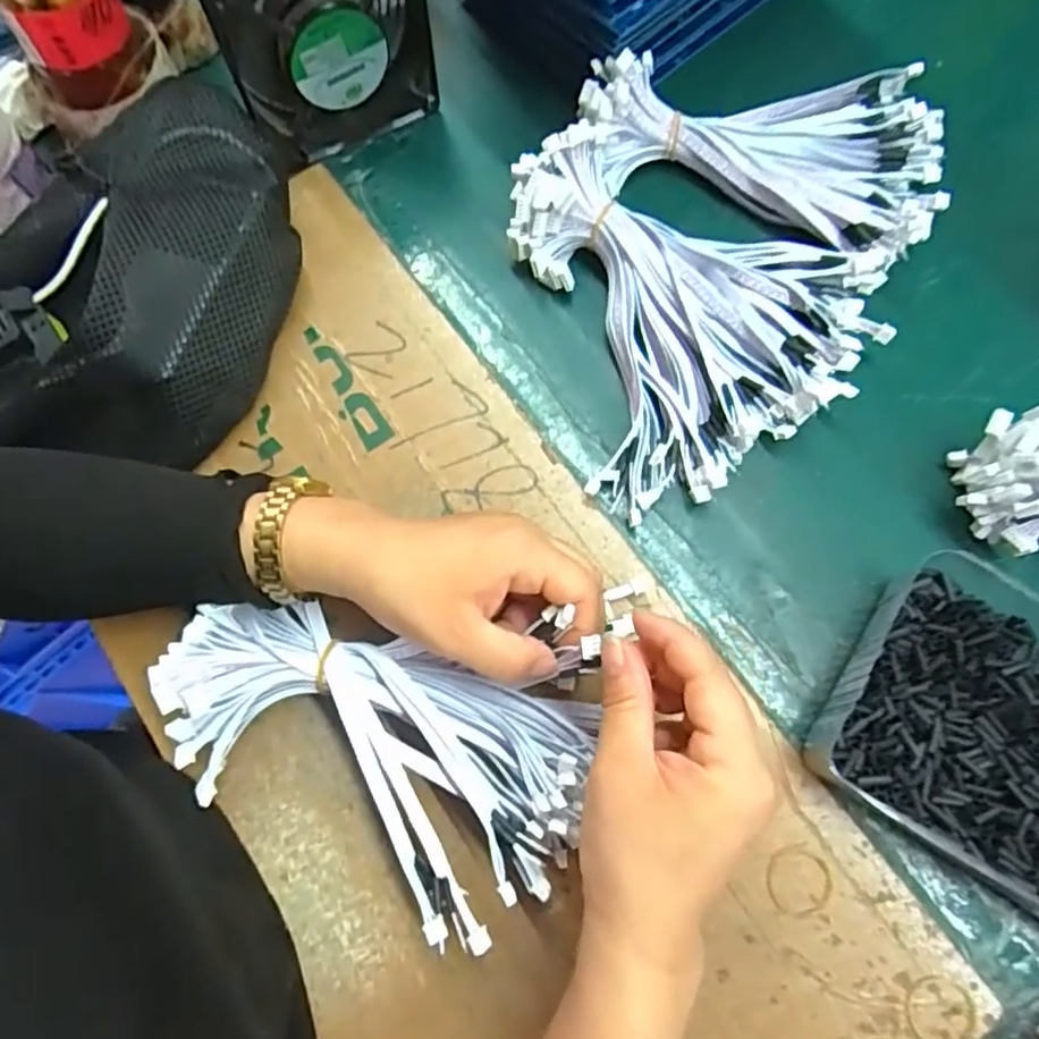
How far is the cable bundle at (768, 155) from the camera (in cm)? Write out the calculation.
Edges: (578, 114), (942, 132)
Actual span ~ 22.7 cm
Span in pixels = sqrt((942 - 578)**2 + (132 - 114)**2) = 364 px
Focal length ~ 700 px
Distance = focal length * actual span / span in pixels = 700 * 22.7 / 364 = 43.7 cm
